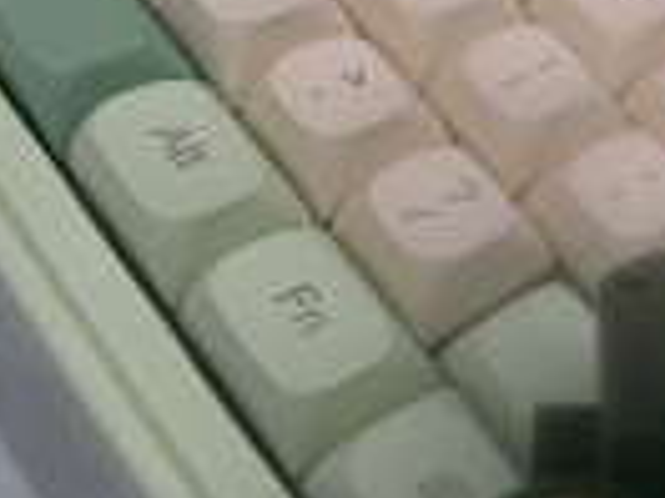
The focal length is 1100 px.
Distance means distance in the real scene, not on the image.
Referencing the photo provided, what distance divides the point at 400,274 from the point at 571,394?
0.03 meters

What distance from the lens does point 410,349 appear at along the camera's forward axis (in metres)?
0.11

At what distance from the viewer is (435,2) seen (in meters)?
0.13

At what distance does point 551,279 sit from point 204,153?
1.53 inches

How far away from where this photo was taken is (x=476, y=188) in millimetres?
118

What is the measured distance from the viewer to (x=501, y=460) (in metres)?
0.10

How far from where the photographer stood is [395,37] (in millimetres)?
133

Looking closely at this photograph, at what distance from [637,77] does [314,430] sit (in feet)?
0.19

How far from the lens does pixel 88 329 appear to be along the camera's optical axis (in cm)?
12.1

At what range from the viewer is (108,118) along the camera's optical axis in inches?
4.90

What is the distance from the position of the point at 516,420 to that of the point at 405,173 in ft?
0.10

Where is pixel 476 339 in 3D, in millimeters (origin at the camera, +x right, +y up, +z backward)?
(14, -9, -109)

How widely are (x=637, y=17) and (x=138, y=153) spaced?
5.9 centimetres

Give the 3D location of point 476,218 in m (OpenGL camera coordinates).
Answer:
(0.015, 0.003, -0.115)

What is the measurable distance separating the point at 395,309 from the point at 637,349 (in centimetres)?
3.7

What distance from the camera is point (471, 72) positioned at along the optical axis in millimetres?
126

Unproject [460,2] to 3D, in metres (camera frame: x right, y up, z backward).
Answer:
(0.016, 0.029, -0.132)

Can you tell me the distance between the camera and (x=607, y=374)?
0.08 m
